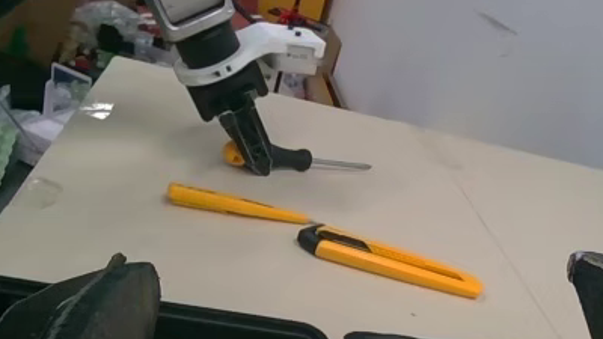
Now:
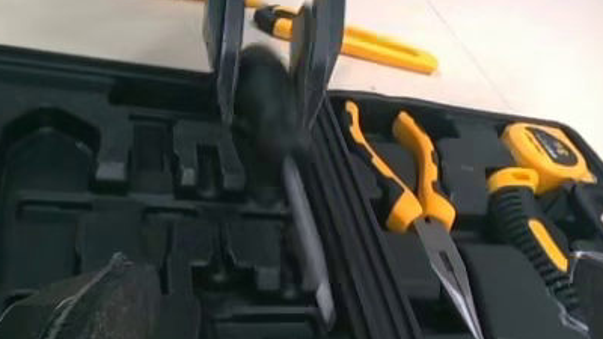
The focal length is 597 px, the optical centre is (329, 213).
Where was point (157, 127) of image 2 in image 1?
out of view
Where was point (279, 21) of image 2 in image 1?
[322, 243]
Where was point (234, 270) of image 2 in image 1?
out of view
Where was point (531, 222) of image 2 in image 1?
out of view
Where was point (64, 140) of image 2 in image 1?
out of view
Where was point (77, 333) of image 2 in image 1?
on the gripper
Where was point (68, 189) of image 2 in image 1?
out of view
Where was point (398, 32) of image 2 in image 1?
[444, 250]
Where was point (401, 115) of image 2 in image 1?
out of view
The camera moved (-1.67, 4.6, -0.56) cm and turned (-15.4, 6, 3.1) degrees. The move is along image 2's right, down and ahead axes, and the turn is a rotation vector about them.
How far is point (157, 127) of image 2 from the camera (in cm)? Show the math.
Same point in image 1: out of view, so can't triangulate
Depth by eye: about 30.1 cm
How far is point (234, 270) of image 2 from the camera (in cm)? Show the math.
Same point in image 1: out of view, so can't triangulate
Depth by eye: about 23.2 cm
